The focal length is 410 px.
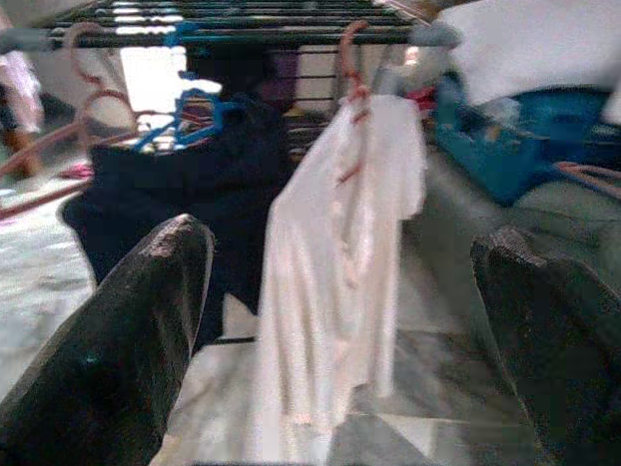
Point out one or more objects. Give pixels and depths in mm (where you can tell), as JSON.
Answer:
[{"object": "drying rack", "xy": [241, 35]}, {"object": "shirt", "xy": [334, 264], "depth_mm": 481}]

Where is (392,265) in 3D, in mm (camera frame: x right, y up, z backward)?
(122, -49, -598)

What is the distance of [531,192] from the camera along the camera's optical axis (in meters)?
0.927

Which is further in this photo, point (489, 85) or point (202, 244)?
point (489, 85)

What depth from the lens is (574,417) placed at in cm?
6.9

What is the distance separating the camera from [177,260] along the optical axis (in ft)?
0.258

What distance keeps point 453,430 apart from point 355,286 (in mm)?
604

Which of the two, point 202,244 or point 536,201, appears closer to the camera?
point 202,244

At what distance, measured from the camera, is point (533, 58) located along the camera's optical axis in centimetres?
86.7

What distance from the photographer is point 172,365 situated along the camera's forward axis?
7.7 cm

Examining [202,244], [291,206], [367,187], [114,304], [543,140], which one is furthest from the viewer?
[543,140]

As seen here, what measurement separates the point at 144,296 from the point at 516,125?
1.061 m

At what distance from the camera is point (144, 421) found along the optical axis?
6.8 cm

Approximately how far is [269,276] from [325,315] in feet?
0.344

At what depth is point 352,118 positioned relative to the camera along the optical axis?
1.605 ft

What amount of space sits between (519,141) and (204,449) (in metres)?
1.009

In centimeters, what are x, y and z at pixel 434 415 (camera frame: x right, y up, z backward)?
(29.9, -43.9, -97.2)

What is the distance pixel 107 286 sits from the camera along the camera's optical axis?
69 millimetres
